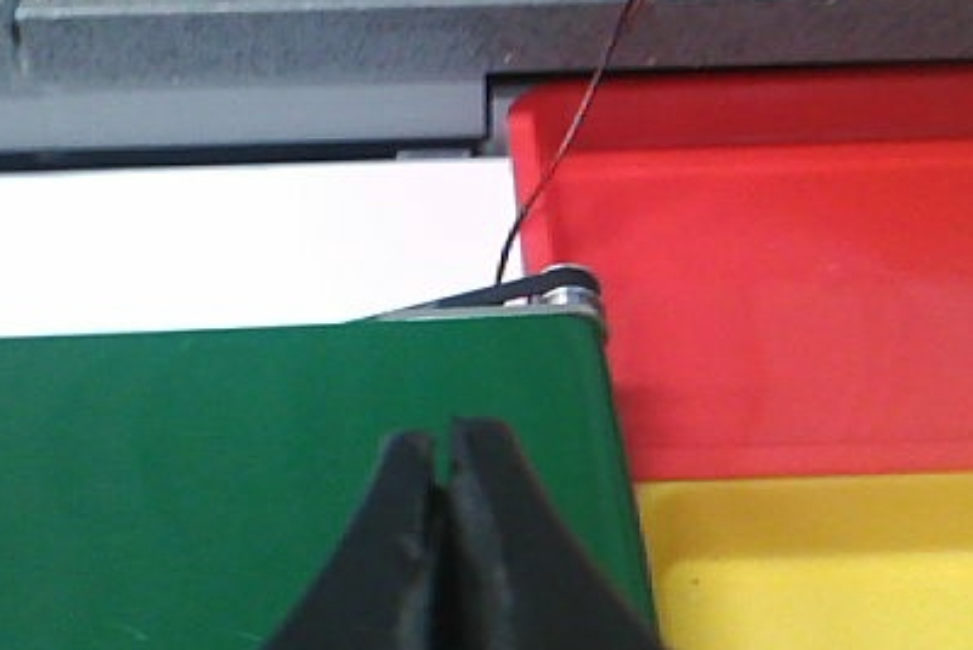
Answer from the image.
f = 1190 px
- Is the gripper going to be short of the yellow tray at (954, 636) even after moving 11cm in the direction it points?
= Yes
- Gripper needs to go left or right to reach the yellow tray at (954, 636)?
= right
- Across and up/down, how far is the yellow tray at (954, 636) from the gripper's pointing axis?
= 16.3cm to the right; 19.9cm down
